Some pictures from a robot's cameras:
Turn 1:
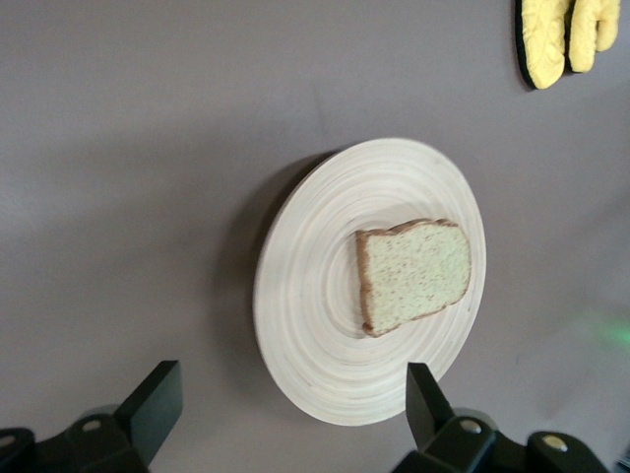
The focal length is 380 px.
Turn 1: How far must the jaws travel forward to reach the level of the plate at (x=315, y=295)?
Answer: 0.217 m
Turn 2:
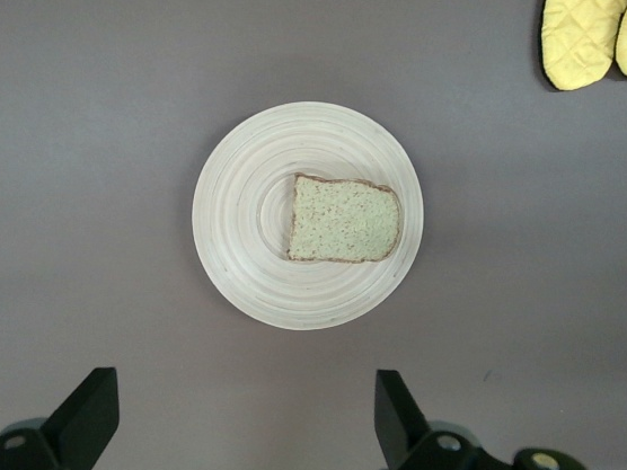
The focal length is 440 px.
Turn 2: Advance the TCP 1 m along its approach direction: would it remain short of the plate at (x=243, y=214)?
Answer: nope
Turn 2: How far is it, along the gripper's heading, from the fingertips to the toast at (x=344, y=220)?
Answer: 0.420 m
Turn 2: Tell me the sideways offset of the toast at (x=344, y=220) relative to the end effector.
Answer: right 0.102 m
